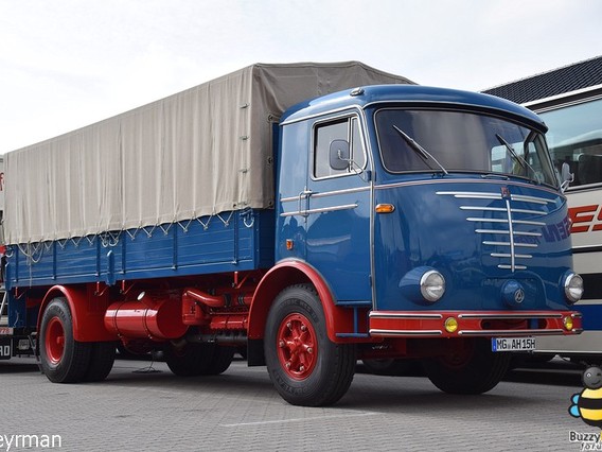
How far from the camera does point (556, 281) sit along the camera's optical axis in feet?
31.4

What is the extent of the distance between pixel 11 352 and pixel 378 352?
27.6ft

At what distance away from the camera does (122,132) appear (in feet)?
43.9

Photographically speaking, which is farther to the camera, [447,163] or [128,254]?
[128,254]

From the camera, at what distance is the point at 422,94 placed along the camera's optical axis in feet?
31.0

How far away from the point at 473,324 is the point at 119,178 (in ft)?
21.0

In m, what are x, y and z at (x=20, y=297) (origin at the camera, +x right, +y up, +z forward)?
(-4.76, -1.22, 15.99)

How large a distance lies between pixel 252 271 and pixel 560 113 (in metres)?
4.84

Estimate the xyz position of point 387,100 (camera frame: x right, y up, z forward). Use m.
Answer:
(0.86, 1.25, 9.39)

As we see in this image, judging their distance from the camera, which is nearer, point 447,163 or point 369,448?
point 369,448

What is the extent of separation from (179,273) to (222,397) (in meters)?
1.63

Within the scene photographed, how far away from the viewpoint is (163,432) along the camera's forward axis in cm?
822

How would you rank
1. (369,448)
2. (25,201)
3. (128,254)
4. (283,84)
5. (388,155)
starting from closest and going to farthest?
(369,448) < (388,155) < (283,84) < (128,254) < (25,201)

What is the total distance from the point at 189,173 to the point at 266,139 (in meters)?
1.59

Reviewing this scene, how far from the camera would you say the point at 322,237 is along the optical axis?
9614 millimetres

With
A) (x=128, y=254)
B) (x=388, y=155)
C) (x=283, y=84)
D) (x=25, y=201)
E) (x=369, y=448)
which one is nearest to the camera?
(x=369, y=448)

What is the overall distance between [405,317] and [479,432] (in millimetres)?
1352

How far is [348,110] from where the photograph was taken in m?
9.59

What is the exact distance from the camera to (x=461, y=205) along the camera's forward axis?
898cm

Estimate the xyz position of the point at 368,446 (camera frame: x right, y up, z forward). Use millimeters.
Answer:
(509, -1664, 7161)

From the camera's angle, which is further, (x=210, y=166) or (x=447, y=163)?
(x=210, y=166)

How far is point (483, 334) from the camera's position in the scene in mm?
8838

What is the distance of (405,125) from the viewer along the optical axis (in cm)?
939
